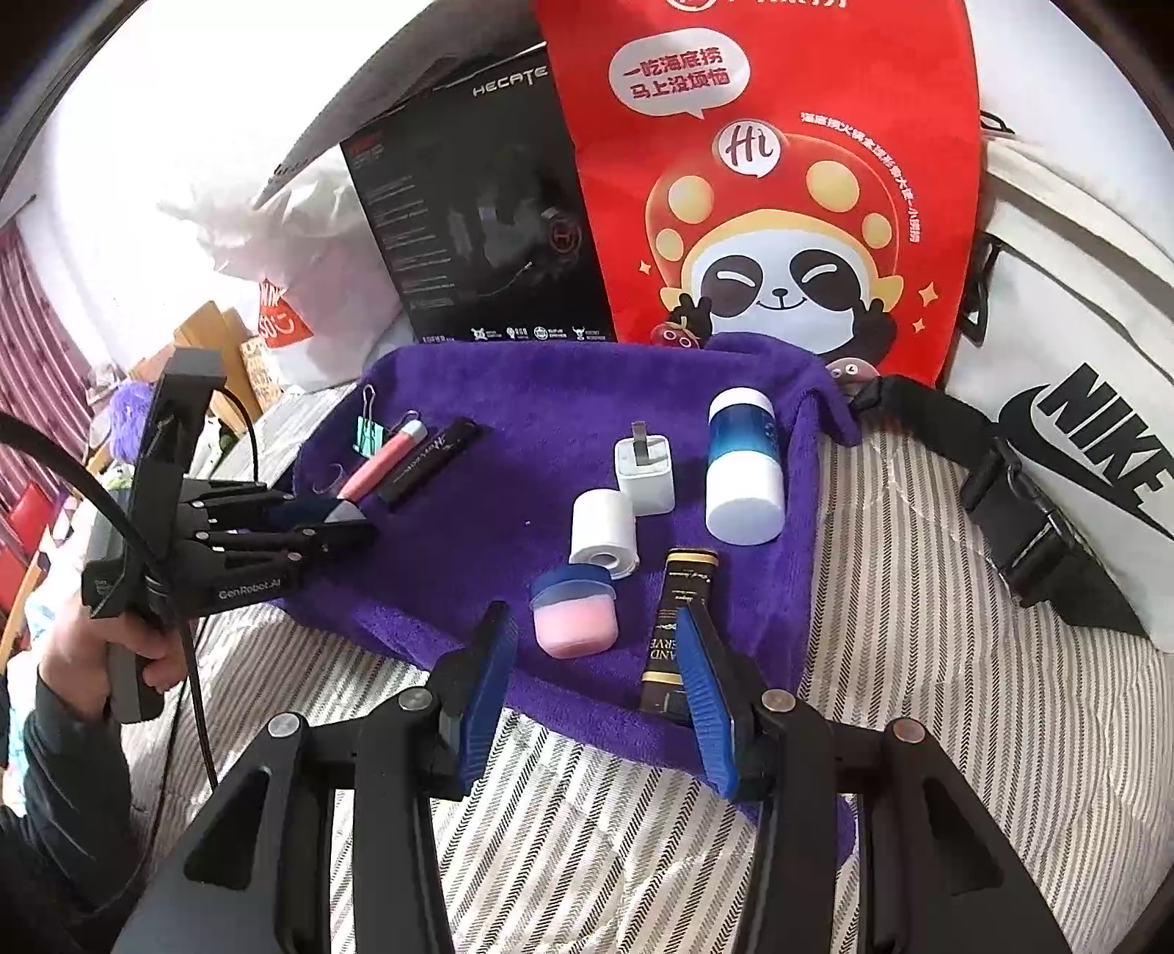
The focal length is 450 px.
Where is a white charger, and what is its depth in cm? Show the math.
Position in the image: (642, 459)
Edges: (638, 421), (649, 515)
Size in pixels = sqrt((649 - 638)^2 + (515 - 421)^2) = 95 px
Physical size: about 4.6 cm
Depth = focal length * physical size / size in pixels = 450 * 4.6 / 95 = 21.8 cm
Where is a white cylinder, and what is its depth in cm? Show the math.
Position in the image: (605, 518)
Edges: (603, 567), (609, 489)
Size in pixels = sqrt((609 - 603)^2 + (567 - 489)^2) = 78 px
Physical size: about 3.5 cm
Depth = focal length * physical size / size in pixels = 450 * 3.5 / 78 = 20.2 cm
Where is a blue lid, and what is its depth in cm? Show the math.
Position in the image: (577, 571)
Edges: (532, 584), (609, 571)
Size in pixels = sqrt((609 - 532)^2 + (584 - 571)^2) = 78 px
Physical size: about 3.3 cm
Depth = focal length * physical size / size in pixels = 450 * 3.3 / 78 = 19.0 cm
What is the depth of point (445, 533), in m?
0.242
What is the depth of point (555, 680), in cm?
17.5
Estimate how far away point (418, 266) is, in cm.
32.6
